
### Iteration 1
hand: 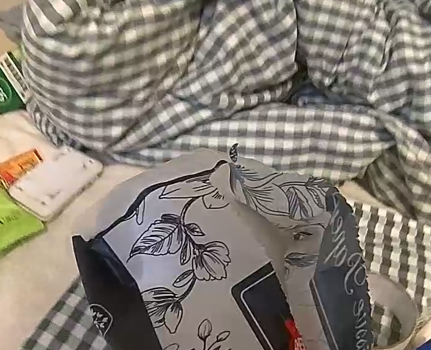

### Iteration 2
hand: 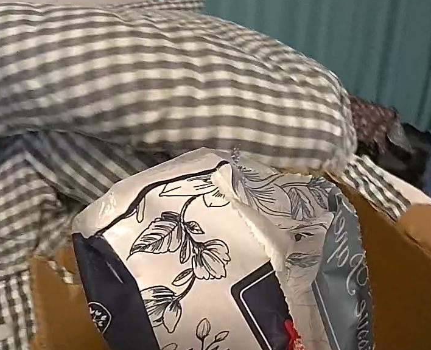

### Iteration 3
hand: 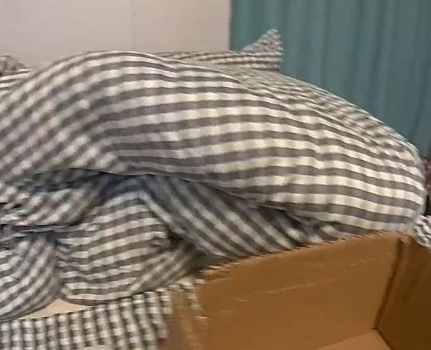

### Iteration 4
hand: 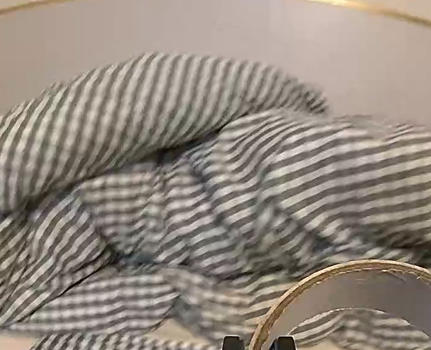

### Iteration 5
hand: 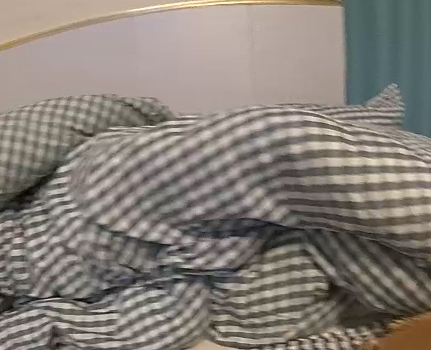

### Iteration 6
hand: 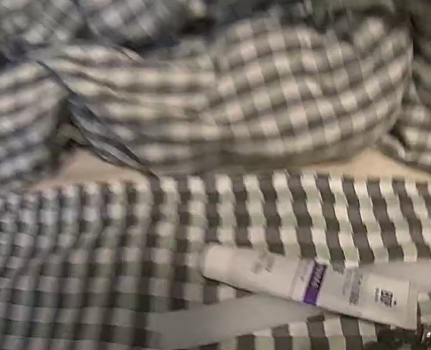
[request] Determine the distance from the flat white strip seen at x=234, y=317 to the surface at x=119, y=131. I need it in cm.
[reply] 14.0
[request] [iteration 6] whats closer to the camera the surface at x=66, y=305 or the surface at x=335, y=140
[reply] surface at x=66, y=305
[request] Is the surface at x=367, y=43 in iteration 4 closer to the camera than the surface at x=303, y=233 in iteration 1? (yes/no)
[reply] No
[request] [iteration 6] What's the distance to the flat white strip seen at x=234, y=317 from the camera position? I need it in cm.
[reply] 18.3
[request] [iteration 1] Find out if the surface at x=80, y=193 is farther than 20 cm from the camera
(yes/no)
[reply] Yes
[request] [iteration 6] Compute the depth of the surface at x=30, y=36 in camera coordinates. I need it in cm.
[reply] 24.9
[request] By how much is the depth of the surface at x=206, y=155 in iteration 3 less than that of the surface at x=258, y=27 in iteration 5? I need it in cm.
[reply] 87.7
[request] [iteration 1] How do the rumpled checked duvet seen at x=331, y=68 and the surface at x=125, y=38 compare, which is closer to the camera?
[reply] surface at x=125, y=38
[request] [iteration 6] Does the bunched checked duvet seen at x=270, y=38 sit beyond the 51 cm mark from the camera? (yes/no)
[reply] No
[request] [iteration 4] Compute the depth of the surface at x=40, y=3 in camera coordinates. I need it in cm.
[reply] 122.1
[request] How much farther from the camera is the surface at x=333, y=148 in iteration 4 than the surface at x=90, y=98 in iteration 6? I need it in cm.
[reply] 18.4
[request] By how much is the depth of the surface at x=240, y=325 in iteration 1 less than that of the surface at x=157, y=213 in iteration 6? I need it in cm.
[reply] 16.8
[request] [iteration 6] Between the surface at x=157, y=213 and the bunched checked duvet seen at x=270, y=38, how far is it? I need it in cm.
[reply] 13.8
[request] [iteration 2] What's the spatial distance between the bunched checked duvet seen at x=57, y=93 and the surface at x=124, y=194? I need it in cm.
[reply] 24.1
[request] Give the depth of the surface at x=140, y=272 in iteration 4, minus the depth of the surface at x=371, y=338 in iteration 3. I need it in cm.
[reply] 12.5
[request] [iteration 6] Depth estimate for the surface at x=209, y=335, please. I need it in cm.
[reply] 17.6
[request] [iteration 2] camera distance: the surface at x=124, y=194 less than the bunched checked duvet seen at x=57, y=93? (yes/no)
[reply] Yes
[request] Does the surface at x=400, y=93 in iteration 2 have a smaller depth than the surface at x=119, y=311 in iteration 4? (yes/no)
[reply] No
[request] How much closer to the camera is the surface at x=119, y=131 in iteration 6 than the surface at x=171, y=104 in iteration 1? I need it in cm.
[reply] 15.3
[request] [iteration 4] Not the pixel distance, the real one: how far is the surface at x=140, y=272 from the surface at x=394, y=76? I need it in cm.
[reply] 109.6
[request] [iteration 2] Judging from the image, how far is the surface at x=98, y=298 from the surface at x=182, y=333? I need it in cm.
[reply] 2.2
